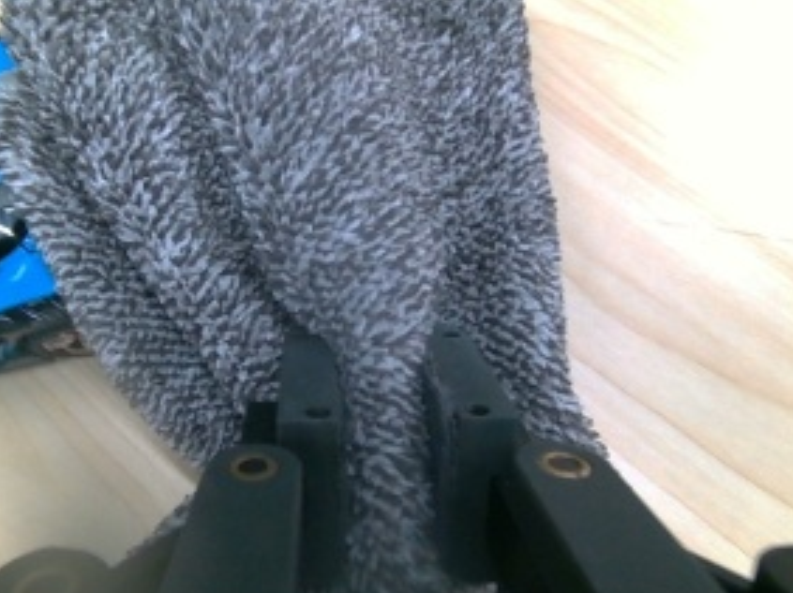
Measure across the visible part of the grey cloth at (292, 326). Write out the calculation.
Physical span ≈ 7.3 cm
Opposite edges: (103, 360), (557, 279)
Span in the image = √((557 - 103)² + (360 - 279)²) = 461 px
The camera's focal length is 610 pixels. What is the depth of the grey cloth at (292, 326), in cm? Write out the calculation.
Distance from the camera = focal length × physical span / span in the image = 610 × 7.3 / 461 = 9.7 cm
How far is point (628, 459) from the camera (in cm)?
13.4
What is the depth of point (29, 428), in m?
0.131
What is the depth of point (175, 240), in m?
0.092
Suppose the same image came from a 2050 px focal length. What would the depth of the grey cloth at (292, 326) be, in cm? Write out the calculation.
Distance from the camera = focal length × physical span / span in the image = 2050 × 7.3 / 461 = 32.5 cm
